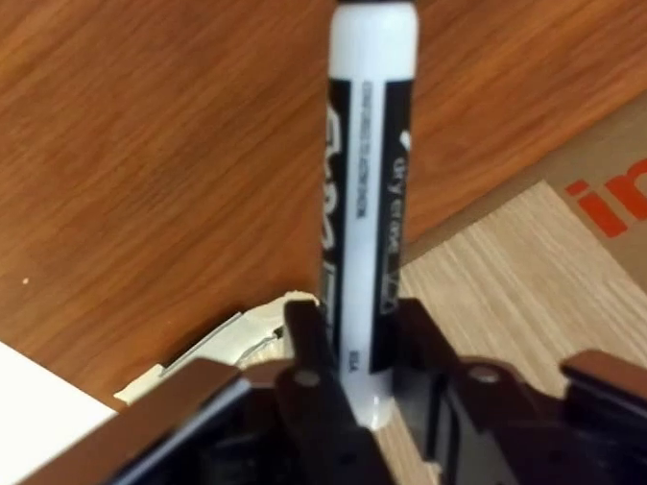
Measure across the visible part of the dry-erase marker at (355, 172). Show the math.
True size ~ 1.6 cm
Edge pixels: (325, 171), (406, 174)
Apparent size = sqrt((406 - 325)**2 + (174 - 171)**2) = 81 px
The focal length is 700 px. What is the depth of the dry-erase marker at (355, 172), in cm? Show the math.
Depth = focal length * true size / apparent size = 700 * 1.6 / 81 = 13.8 cm
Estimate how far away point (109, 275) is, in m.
0.276
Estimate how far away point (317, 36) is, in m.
0.223
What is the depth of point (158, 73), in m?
0.224
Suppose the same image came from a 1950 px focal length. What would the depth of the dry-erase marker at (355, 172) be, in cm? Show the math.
Depth = focal length * true size / apparent size = 1950 * 1.6 / 81 = 38.5 cm
